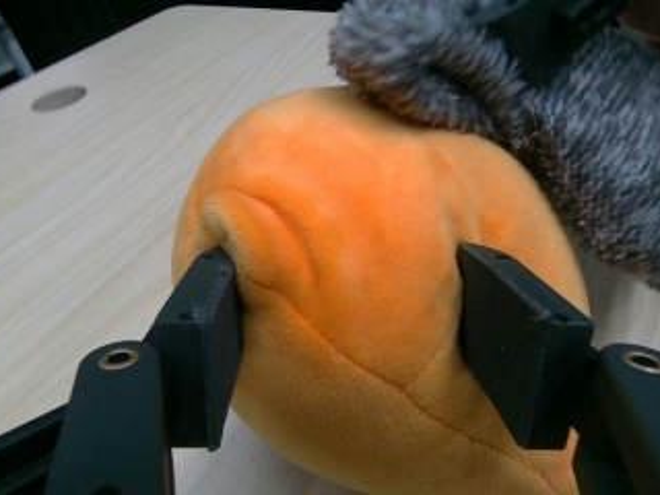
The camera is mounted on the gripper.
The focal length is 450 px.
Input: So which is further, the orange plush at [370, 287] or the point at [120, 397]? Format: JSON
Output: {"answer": "orange plush at [370, 287]"}
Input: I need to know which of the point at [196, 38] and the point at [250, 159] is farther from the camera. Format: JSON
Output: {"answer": "point at [196, 38]"}
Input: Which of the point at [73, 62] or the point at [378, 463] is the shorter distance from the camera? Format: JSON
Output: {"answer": "point at [378, 463]"}
